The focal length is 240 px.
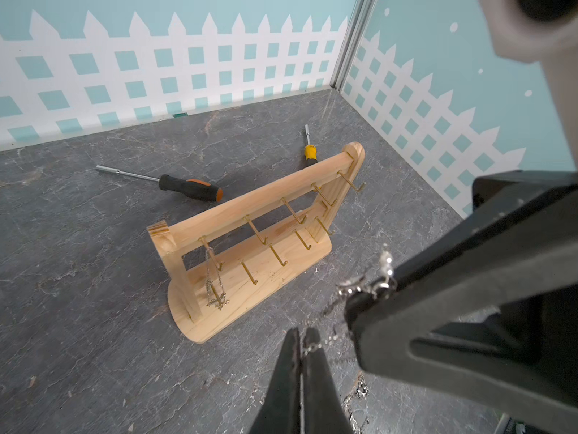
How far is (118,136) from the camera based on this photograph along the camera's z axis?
0.452 m

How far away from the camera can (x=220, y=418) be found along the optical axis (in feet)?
0.921

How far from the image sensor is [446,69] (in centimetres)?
51.1

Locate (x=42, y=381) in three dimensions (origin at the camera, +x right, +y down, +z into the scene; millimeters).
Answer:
(-255, 159, 270)

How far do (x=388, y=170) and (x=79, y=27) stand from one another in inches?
23.95

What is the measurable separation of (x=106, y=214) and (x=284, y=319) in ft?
0.982

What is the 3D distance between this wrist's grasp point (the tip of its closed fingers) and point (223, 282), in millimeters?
266

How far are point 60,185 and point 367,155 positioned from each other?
0.580 m

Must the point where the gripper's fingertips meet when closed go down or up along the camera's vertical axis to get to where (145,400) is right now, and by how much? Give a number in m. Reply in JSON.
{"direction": "down", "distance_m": 0.138}

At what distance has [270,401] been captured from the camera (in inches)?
2.56

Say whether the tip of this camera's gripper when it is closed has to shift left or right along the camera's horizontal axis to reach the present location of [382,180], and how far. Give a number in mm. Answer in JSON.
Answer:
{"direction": "right", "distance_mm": 212}

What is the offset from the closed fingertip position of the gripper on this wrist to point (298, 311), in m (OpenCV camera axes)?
(0.009, 0.080, 0.261)

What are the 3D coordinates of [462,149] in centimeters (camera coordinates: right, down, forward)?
(40.6, -14.7, 54.0)

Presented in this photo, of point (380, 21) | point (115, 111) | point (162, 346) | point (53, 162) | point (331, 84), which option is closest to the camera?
point (162, 346)

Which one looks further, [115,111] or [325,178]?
[115,111]

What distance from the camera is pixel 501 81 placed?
1.445 feet

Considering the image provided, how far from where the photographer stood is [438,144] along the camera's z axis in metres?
0.582

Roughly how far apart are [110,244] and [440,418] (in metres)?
0.503

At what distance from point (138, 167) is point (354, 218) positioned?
398 millimetres

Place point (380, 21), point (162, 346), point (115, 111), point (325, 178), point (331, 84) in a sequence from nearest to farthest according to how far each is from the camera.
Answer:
point (325, 178) → point (162, 346) → point (115, 111) → point (380, 21) → point (331, 84)

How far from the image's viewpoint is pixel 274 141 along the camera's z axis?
1.769 ft

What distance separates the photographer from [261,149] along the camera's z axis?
0.519 m

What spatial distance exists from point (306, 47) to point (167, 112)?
1.243ft

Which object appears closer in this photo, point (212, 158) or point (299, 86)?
point (212, 158)

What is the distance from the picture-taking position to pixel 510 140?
18.19 inches

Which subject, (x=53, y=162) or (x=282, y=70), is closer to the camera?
(x=53, y=162)

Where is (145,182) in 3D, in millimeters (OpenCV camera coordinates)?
(-238, -54, 416)
